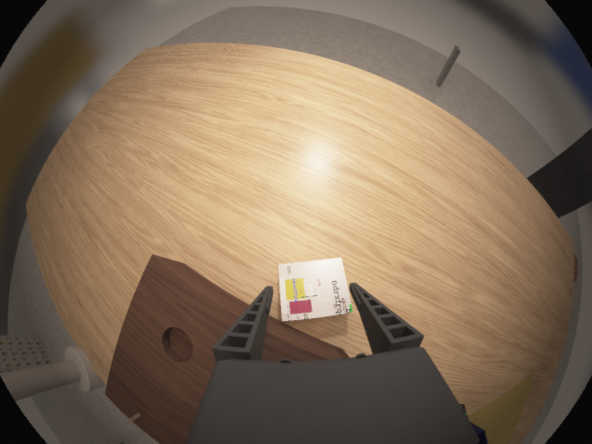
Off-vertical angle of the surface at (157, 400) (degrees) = 90
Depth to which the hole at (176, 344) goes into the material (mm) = 14
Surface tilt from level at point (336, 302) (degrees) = 19
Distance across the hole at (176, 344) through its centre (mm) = 34
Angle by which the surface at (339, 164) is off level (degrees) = 0
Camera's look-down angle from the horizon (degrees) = 72
